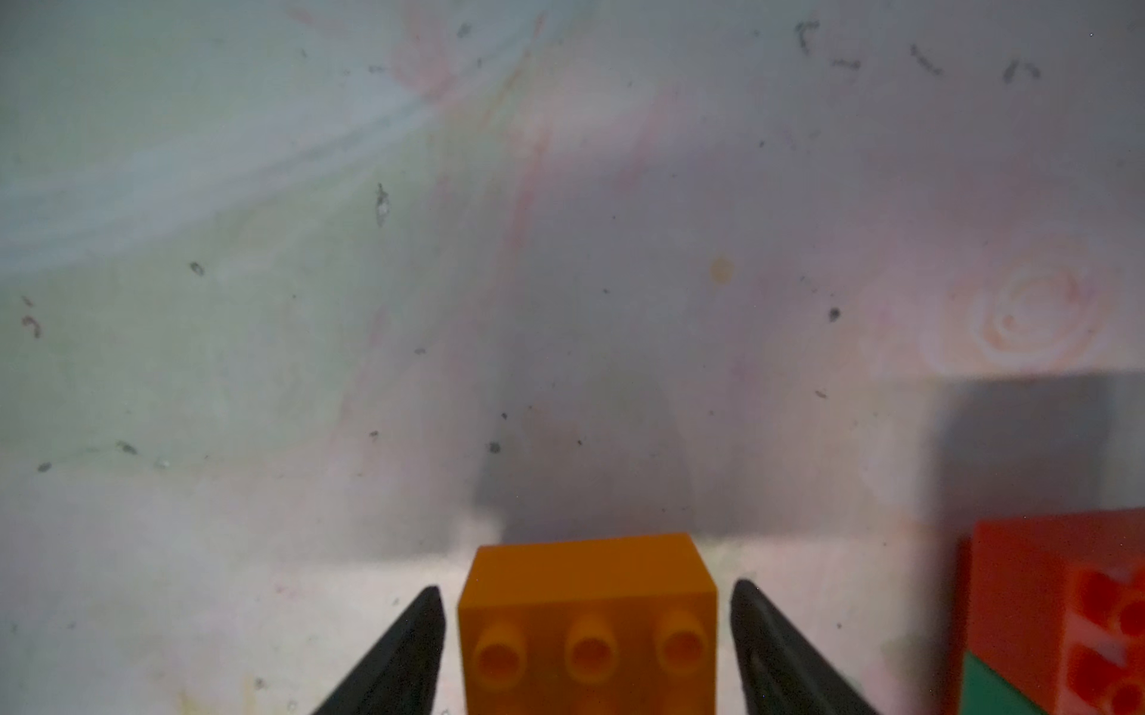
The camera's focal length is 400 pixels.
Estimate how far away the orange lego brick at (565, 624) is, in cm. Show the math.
True span ~ 4.7 cm
Endpoints: (459, 624), (715, 624)
Span in the image = 715 - 459 = 256 px
Distance = focal length * true span / span in the image = 400 * 4.7 / 256 = 7.3 cm
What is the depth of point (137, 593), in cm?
10.8
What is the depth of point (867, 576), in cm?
11.6
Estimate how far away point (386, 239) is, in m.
0.10
